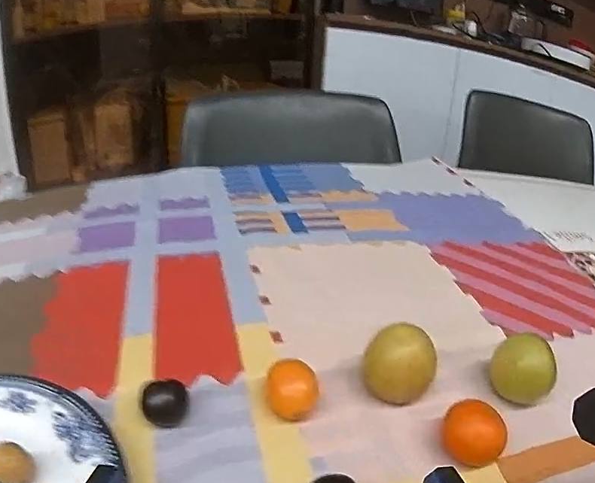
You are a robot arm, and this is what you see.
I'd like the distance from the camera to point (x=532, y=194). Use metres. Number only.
0.730

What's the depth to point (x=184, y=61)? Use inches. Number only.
51.8

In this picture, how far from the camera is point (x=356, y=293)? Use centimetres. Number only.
39.5

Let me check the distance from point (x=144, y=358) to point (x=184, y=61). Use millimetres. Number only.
1220

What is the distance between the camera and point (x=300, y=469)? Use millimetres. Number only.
232

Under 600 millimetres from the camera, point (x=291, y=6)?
No

